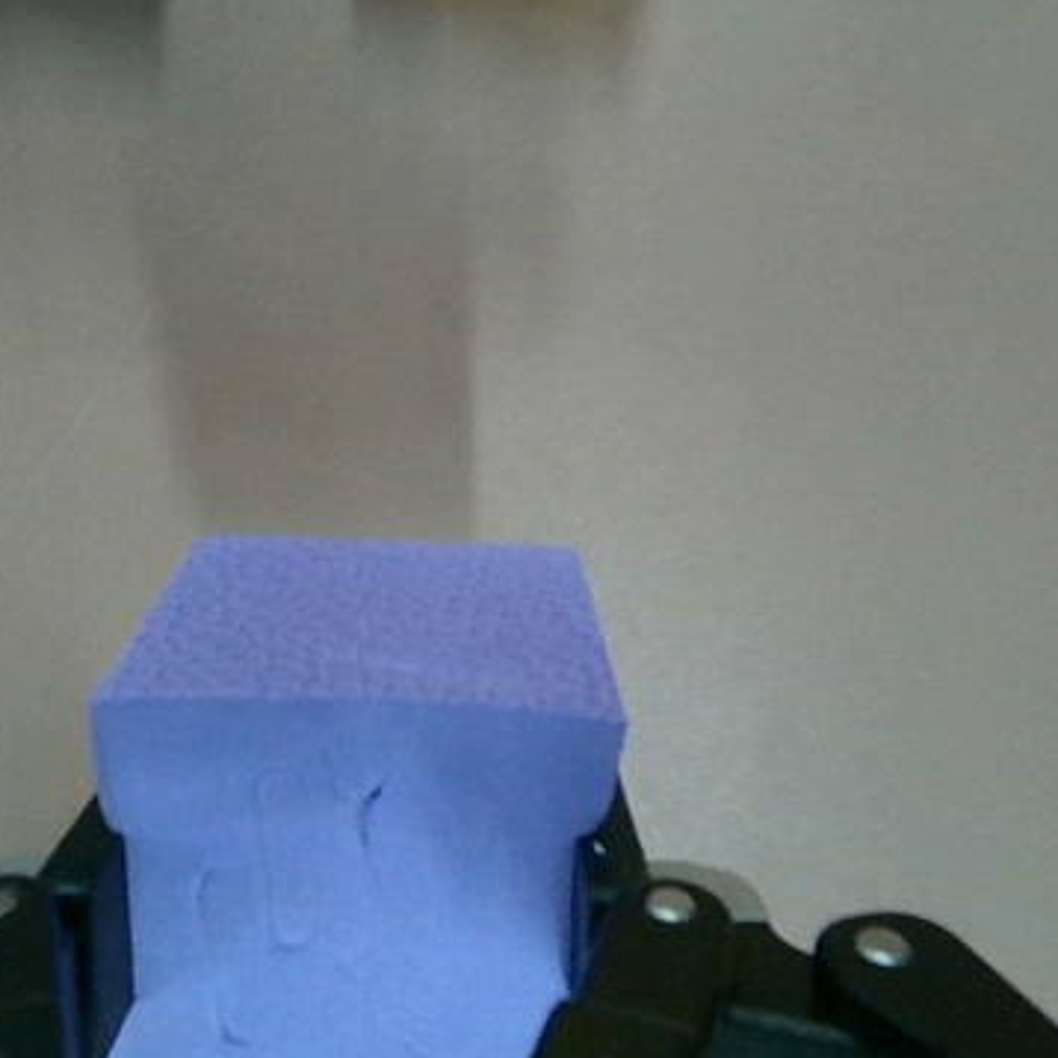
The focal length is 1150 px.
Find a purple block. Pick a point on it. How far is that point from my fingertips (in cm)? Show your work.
Where the fingertips would meet: at (366, 844), depth ≈ 16.4 cm
Purple block: at (359, 737), depth ≈ 12.8 cm
Ahead = object depth - fingertip depth = 12.8 - 16.4 = -3.6 cm
Right of the fingertips ≈ 0.2 cm
Down from the fingertips ≈ -2.6 cm
Distance = √(ahead² + right² + down²) = √((-3.6)² + 0.2² + (-2.6)²) = 4.4 cm
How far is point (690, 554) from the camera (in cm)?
27.0
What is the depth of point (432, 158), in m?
0.26
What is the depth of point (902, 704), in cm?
27.5
